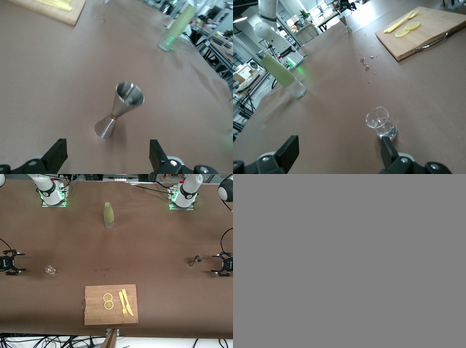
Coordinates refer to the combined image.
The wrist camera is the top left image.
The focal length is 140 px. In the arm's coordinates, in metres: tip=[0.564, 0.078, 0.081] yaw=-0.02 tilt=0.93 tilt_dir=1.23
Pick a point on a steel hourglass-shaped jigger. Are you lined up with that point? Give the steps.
Steel hourglass-shaped jigger: at (120, 110)
Spot straight below the gripper: (88, 165)
Error right in the picture ≈ 0.024 m
Error up in the picture ≈ 0.061 m
Picture right, in the arm's axes = (cos(yaw), sin(yaw)) = (cos(-0.02), sin(-0.02)) = (1.000, -0.020)
Picture up, in the arm's axes = (-sin(yaw), cos(yaw)) = (0.020, 1.000)
Move = error right × picture right + error up × picture up = 0.024 × (1.000, -0.020) + 0.061 × (0.020, 1.000) = (0.025, 0.061) m
New position = tip + move = (0.564, 0.078) + (0.025, 0.061) = (0.589, 0.139) m
Length of the move = √(0.025² + 0.061²) = 0.066 m
Lined up (within 0.02 m)? 0.066 ≥ 0.02, so no
